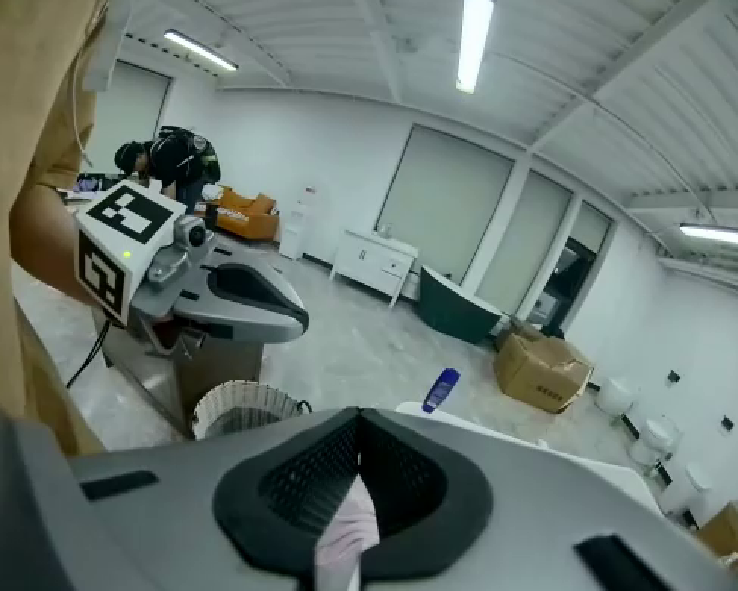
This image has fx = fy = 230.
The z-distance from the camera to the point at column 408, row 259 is 2.9 m.
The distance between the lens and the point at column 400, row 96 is 2.6 m.
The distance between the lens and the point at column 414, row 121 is 2.9 m.
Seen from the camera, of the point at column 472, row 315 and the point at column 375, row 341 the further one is the point at column 472, row 315.
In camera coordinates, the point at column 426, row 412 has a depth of 0.7 m.
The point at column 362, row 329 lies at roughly 2.3 m from the camera.
